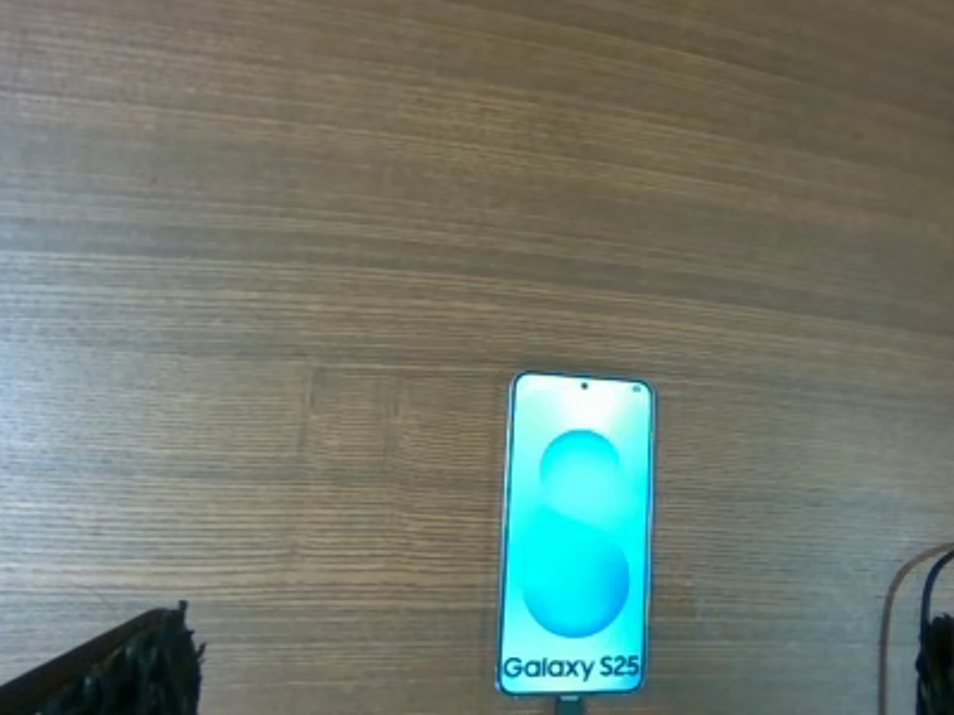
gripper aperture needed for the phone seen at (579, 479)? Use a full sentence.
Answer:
The phone seen at (579, 479) measures 7 cm across.
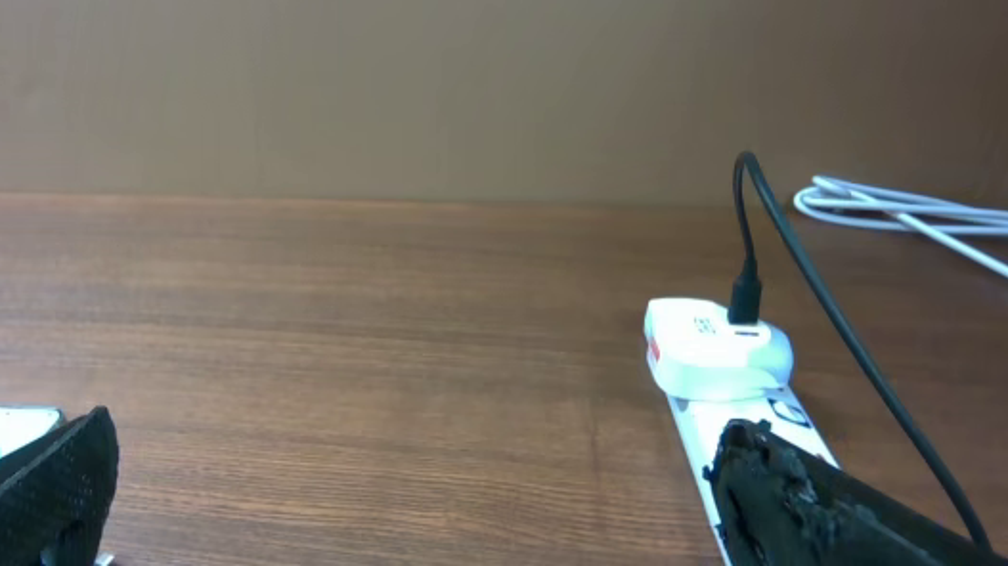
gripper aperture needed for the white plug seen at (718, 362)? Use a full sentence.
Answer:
The white plug seen at (718, 362) measures 7 cm across.
